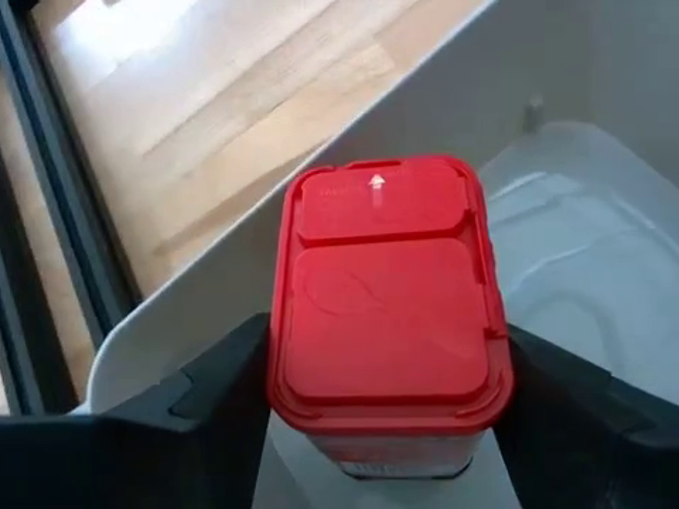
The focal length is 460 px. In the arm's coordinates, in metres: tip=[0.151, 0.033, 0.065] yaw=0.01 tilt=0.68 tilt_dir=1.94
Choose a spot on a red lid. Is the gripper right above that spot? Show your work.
Red lid: at (389, 361)
Spot straight below the gripper: (364, 339)
Gap right in the image ≈ 0.009 m
Gap up in the image ≈ -0.006 m
Image right, in the arm's axes = (cos(yaw), sin(yaw)) = (cos(0.01), sin(0.01)) = (1.000, 0.010)
Image up, in the arm's axes = (-sin(yaw), cos(yaw)) = (-0.010, 1.000)
Move = gap right · image right + gap up · image up = 0.009 · (1.000, 0.010) + (-0.006) · (-0.010, 1.000) = (0.009, -0.006) m
Goal = tip + move = (0.151, 0.033) + (0.009, -0.006) = (0.160, 0.027) m
Distance to move = √(0.009² + (-0.006)²) = 0.011 m
Lined up (within 0.02 m)? 0.011 < 0.02, so yes
